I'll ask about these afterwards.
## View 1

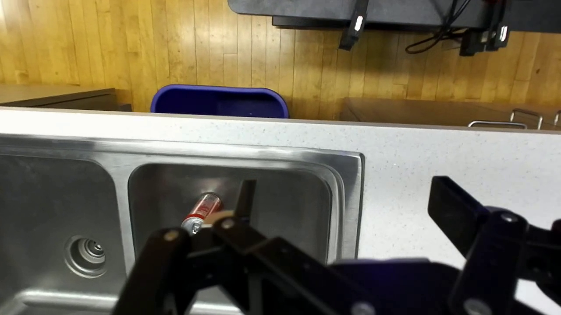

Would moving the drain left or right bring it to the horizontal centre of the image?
right
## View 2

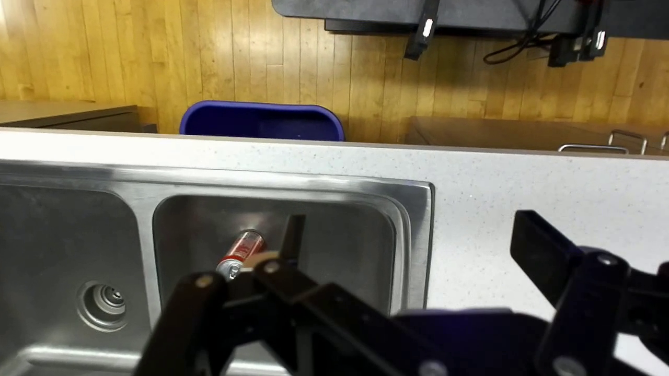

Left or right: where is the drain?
left
